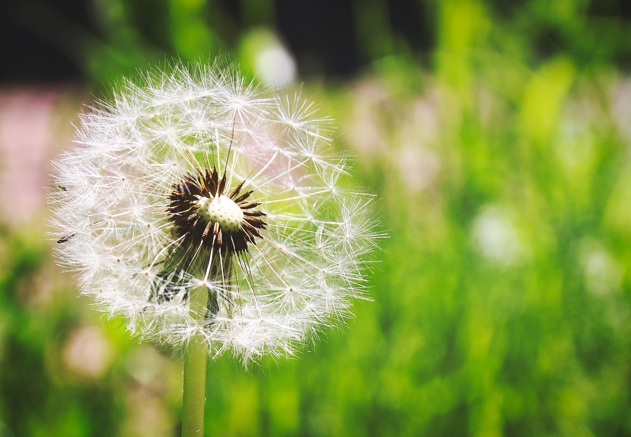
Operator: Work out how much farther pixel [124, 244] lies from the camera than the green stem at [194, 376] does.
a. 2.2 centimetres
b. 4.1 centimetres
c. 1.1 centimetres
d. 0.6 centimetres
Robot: a.
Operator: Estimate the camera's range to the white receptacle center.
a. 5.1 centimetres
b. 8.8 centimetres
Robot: b.
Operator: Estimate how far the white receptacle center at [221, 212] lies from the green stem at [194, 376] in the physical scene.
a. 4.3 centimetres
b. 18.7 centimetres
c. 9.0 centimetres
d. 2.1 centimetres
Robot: d.
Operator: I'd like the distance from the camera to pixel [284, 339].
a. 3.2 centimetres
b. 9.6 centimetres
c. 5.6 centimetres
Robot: b.
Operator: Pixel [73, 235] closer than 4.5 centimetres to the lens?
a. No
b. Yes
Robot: a.
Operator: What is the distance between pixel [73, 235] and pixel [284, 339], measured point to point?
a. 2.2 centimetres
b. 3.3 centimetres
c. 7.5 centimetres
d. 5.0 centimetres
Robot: b.
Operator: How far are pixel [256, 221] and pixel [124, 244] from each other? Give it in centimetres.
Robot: 2.1 centimetres
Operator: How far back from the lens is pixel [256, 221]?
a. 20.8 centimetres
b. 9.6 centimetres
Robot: b.
